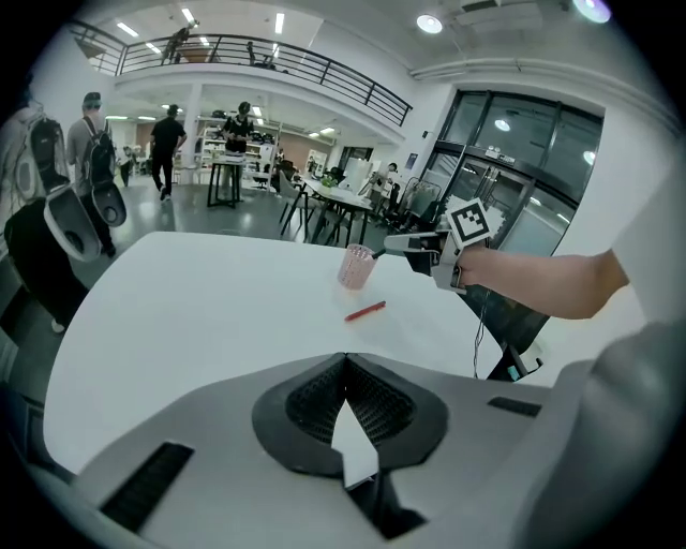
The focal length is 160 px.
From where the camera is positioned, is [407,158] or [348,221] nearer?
[348,221]

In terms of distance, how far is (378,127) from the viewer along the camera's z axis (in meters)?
3.48

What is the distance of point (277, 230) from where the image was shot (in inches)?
86.43

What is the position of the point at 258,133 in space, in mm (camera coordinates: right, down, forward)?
(-1991, -3250, 2813)

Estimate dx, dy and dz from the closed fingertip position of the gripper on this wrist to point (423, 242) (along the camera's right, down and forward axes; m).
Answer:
(0.137, -0.108, 0.167)

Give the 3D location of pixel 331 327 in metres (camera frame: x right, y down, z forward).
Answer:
(-0.027, 0.115, 0.329)

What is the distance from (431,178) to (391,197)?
1.21m

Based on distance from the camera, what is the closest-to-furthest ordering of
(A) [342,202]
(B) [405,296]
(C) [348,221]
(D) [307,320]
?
(D) [307,320], (B) [405,296], (A) [342,202], (C) [348,221]

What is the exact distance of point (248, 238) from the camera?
0.48m

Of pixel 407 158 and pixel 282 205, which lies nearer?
pixel 282 205

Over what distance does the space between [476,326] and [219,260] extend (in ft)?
2.94

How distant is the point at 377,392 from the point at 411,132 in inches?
223.35

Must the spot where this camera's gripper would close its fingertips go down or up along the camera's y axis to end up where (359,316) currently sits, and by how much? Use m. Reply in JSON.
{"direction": "down", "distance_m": 0.052}

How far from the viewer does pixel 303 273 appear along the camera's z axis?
44.0 cm

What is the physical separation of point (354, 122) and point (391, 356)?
17.275ft

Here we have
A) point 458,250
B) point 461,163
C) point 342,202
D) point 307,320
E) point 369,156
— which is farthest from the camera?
point 369,156

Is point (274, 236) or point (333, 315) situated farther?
point (274, 236)

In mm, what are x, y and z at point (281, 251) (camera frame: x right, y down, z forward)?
(-199, -68, 490)

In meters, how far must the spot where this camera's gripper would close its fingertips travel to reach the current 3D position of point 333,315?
0.25

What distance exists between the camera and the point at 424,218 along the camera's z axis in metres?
3.47

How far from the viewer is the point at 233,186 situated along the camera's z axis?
2.26 metres

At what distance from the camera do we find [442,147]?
10.289 feet

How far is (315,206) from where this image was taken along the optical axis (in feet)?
7.15

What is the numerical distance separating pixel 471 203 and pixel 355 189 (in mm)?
5256

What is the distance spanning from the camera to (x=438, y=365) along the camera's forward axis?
0.33m

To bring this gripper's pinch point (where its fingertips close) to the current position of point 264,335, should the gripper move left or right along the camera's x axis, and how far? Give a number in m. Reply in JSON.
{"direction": "left", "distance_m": 0.151}

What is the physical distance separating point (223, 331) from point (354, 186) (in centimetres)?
547.3
